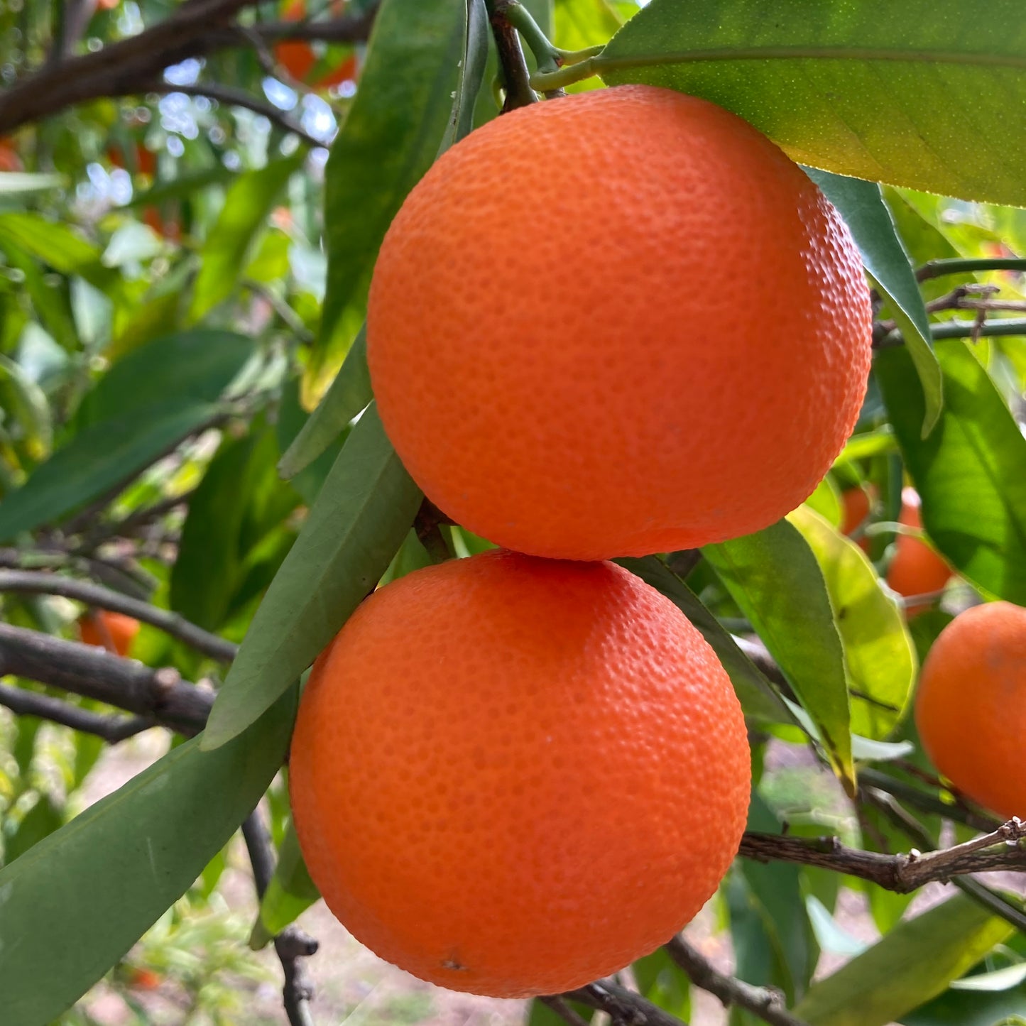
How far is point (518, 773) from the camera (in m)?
0.249
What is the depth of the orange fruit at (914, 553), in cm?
54.2
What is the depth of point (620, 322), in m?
0.238
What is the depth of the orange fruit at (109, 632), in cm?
71.4
